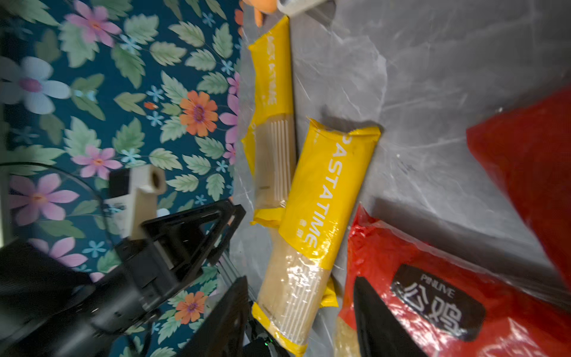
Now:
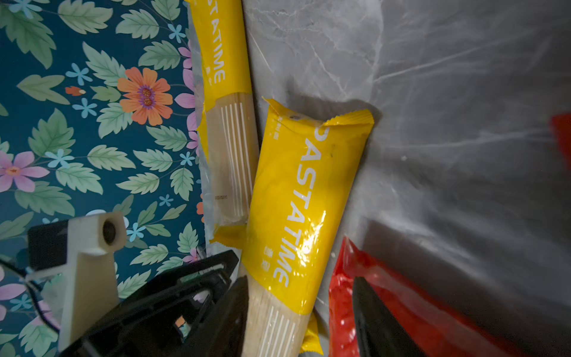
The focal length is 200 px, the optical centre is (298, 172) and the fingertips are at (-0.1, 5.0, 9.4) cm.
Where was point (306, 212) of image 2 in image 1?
[334, 190]
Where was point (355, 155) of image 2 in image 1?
[368, 154]
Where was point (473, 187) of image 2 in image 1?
[437, 170]
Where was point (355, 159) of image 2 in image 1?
[368, 156]
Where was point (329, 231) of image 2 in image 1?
[348, 204]
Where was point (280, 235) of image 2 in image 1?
[313, 209]
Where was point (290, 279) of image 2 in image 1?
[318, 241]
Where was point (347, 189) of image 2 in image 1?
[362, 176]
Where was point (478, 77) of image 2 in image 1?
[437, 110]
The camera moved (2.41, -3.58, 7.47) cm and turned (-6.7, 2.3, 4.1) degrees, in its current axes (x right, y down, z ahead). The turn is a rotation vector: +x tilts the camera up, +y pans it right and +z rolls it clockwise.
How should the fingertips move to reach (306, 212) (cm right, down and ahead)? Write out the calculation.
Match in image 1: (334, 190)
Lens distortion: small
With the camera's turn undone = (334, 190) rotated by (6.7, -2.3, -4.1) degrees = (326, 164)
Shift in y = 164 - 212 = -48 px
Pixels from centre = 164 - 172 = -8 px
Depth = (focal length · move down - pixels from centre · move ahead) / shift = (200 · (-3.58) - (-8) · 7.47) / (-48) = (-716 - (-59.76)) / (-48) = -656.24 / (-48) = 13.7 cm
Right of the camera = (x - centre x) · depth / focal length = (306 - 298) · 13.7 / 200 = 0.5 cm
Down from the camera = (y - centre y) · depth / focal length = (212 - 172) · 13.7 / 200 = 2.7 cm
Offset = (right, down, depth) - fingertips = (0.5, 2.7, 13.7) - (-0.1, 5.0, 9.4) = (0.6, -2.3, 4.3) cm
If I closed now, would that point be between the fingertips? no
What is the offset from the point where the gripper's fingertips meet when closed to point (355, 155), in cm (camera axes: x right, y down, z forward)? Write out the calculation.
Match in image 1: (368, 154)
Lens distortion: small
With the camera's turn undone = (368, 154) rotated by (6.7, -2.3, -4.1) degrees = (358, 126)
Shift in y = 126 - 155 = -29 px
Pixels from centre = 126 - 172 = -46 px
Depth = (focal length · move down - pixels from centre · move ahead) / shift = (200 · (-3.58) - (-46) · 7.47) / (-29) = (-716 - (-343.62)) / (-29) = -372.38 / (-29) = 12.8 cm
Right of the camera = (x - centre x) · depth / focal length = (355 - 298) · 12.8 / 200 = 3.6 cm
Down from the camera = (y - centre y) · depth / focal length = (155 - 172) · 12.8 / 200 = -1.1 cm
Offset = (right, down, depth) - fingertips = (3.6, -1.1, 12.8) - (-0.1, 5.0, 9.4) = (3.7, -6.1, 3.4) cm
If I closed now, would that point be between the fingertips? no
